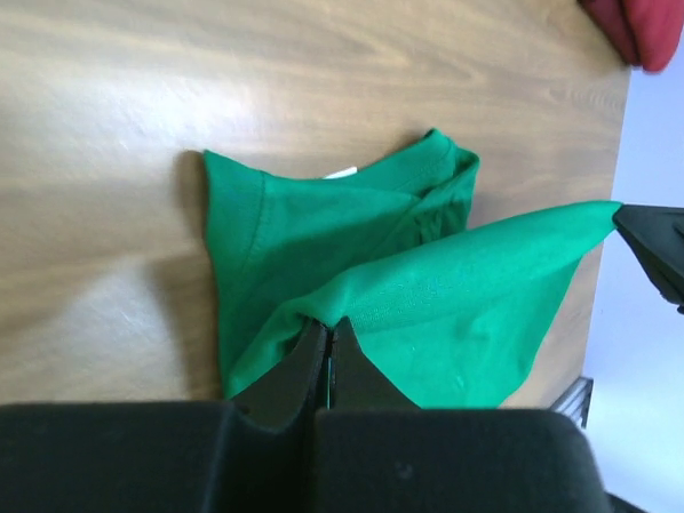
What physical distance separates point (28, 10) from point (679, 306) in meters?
0.385

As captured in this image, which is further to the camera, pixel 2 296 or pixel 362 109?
pixel 362 109

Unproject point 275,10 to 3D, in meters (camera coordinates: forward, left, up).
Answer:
(0.199, 0.029, 0.108)

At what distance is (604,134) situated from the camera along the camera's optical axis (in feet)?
1.869

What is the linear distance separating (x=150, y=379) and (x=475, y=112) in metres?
0.281

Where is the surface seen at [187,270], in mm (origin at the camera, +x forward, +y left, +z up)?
(191, 66, -6)

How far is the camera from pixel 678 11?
0.479 meters

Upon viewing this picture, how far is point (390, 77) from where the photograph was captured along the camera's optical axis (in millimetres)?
261

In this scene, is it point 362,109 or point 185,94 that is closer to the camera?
point 185,94

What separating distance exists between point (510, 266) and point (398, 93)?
12.5cm

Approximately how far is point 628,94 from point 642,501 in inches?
24.97

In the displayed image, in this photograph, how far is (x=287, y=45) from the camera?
20.7cm

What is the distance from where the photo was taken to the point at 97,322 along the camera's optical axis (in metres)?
0.168

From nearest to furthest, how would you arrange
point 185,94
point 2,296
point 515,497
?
point 515,497, point 2,296, point 185,94

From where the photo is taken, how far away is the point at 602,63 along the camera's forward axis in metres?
0.514

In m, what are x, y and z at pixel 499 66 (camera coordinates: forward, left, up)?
(0.348, -0.123, 0.148)

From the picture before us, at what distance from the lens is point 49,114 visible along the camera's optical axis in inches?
5.80

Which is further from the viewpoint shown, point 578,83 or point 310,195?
point 578,83

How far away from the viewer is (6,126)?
14.0 cm

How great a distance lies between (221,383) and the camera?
211 mm

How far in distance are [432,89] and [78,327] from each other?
24.2cm

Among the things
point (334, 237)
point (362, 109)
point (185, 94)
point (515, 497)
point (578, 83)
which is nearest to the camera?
point (515, 497)

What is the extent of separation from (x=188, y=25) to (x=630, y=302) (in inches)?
28.01
